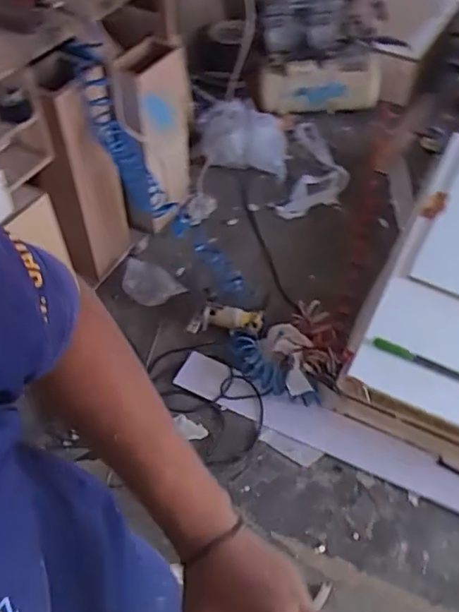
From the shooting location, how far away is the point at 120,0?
4.555 feet

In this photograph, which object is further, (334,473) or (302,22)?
(302,22)

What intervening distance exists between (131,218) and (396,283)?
86.5 cm

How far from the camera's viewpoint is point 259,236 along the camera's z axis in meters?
2.071

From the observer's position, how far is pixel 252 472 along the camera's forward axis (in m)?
1.496

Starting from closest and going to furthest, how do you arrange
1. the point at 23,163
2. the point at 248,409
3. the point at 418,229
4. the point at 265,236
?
the point at 23,163, the point at 248,409, the point at 418,229, the point at 265,236

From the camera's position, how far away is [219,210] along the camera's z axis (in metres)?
2.107

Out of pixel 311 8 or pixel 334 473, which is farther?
pixel 311 8

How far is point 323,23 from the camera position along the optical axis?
220.3cm

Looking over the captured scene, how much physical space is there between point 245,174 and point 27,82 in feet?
3.790

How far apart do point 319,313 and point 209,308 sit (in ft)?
1.126

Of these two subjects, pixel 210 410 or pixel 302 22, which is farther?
pixel 302 22

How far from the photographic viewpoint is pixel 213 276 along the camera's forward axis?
176.4 cm

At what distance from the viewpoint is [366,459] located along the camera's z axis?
149.3 cm

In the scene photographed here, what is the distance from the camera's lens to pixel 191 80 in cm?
270.0

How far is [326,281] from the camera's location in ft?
6.153

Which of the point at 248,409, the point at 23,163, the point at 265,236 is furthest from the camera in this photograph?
the point at 265,236

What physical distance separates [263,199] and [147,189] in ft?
2.692

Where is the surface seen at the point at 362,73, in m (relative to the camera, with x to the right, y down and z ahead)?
(0.554, -0.964, 2.295)

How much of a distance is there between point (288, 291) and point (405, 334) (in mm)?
410

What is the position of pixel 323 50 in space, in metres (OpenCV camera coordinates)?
(0.379, -1.023, 2.218)

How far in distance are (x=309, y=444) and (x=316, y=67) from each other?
1.564 m

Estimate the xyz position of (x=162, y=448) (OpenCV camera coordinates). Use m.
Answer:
(-0.049, 0.105, 0.413)
